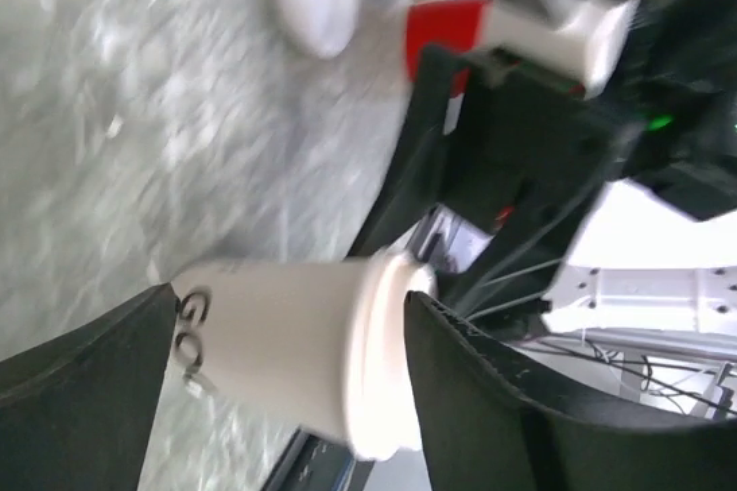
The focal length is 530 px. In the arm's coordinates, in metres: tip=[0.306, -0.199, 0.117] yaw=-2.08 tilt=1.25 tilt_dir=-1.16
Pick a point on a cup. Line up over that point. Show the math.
Cup: pixel (302, 341)
Where the gripper would land: (41, 275)
Offset right in the image ~ 0.054 m
Offset up in the image ~ -0.026 m
Image right, in the arm's axes = (cos(yaw), sin(yaw)) = (cos(-2.08), sin(-2.08)) = (-0.487, -0.873)
Image up, in the arm's axes = (-sin(yaw), cos(yaw)) = (0.873, -0.487)
Move = offset right * image right + offset up * image up = 0.054 * (-0.487, -0.873) + (-0.026) * (0.873, -0.487) = (-0.049, -0.034) m
New position = tip + move = (0.306, -0.199) + (-0.049, -0.034) = (0.257, -0.233) m
Length of the move = sqrt((-0.049)**2 + (-0.034)**2) = 0.060 m
Already lined up (within 0.02 m)? 0.060 >= 0.02, so no
